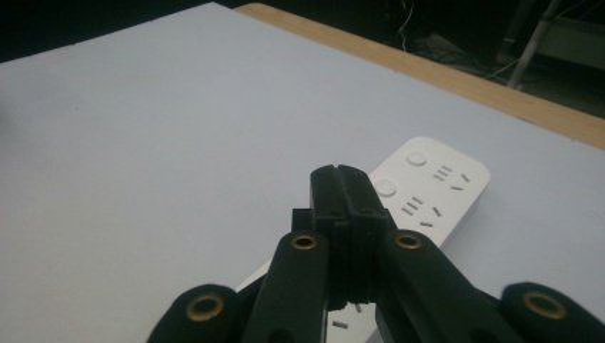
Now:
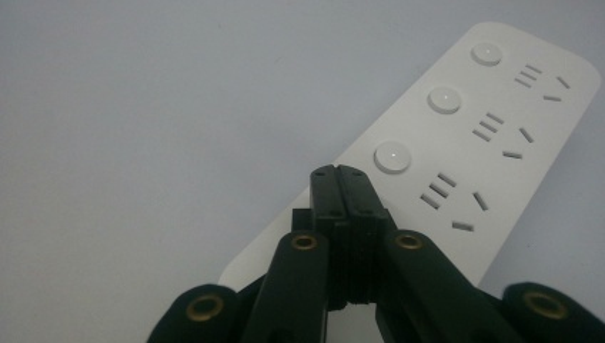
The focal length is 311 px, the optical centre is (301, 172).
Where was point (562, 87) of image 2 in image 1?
[464, 181]
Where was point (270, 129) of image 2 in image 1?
[269, 205]
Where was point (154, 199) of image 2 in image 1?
[185, 251]
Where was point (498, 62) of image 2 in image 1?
[424, 163]
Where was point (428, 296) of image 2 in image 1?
on the gripper
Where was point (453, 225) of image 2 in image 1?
hidden
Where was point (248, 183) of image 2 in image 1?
[251, 242]
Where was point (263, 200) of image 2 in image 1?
[261, 254]
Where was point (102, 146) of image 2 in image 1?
[150, 213]
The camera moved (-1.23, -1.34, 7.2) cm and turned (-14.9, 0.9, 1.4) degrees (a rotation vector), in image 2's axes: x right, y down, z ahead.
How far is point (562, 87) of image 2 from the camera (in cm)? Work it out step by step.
Same point in image 1: (464, 181)
Lens distortion: small
Without the rotation = (464, 181) rotated by (14.9, -0.9, -1.4) degrees = (461, 95)
Parallax in x = 461 - 562 = -101 px
Pixels from centre = 461 - 301 = 160 px
Depth = (focal length × move right - pixels from centre × move ahead) / parallax = (311 × (-1.23) - 160 × 7.2) / (-101) = (-382.53 - 1152) / (-101) = -1534.53 / (-101) = 15.2 cm
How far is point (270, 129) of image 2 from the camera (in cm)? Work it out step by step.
Same point in image 1: (269, 205)
Lens distortion: small
Without the rotation = (269, 205) rotated by (14.9, -0.9, -1.4) degrees = (264, 124)
Parallax in x = 264 - 270 = -6 px, too small to triangulate
Depth by eye ≈ 17.8 cm
